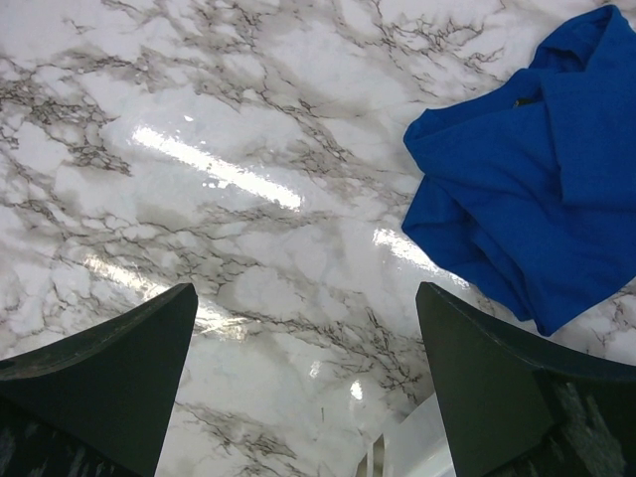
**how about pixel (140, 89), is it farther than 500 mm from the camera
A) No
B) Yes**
A) No

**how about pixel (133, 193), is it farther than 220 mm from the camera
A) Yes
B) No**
A) Yes

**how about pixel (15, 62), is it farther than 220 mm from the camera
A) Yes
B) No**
A) Yes

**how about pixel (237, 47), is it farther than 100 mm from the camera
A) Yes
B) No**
A) Yes

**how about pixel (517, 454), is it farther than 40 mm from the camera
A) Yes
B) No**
A) Yes

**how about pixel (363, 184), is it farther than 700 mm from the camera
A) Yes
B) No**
B) No

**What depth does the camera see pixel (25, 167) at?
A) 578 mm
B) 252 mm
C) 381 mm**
C) 381 mm

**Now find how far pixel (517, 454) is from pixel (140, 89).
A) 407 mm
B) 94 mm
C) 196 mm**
A) 407 mm

